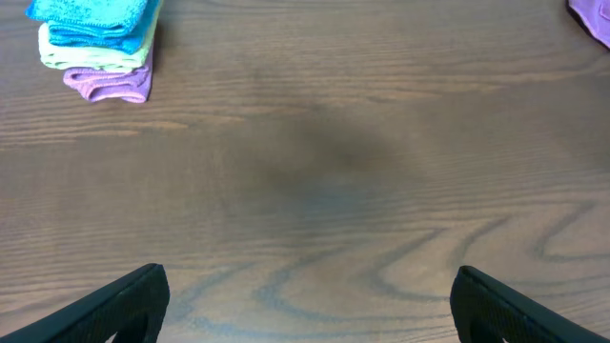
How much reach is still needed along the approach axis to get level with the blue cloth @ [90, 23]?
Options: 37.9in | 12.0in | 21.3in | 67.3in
12.0in
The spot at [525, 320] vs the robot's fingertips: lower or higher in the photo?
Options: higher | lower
lower
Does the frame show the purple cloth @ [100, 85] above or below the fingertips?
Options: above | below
above
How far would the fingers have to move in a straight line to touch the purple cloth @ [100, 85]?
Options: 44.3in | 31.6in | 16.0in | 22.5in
16.0in
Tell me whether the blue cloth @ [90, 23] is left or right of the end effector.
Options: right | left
left
